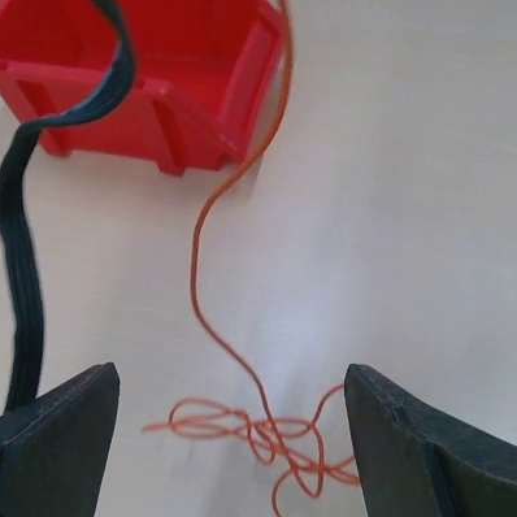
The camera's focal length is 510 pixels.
In order to align with the red bin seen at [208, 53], should the arm translate left or right?

Left

Would the gripper still be short of the red bin after advancing 6 in in the direction it points?

Yes

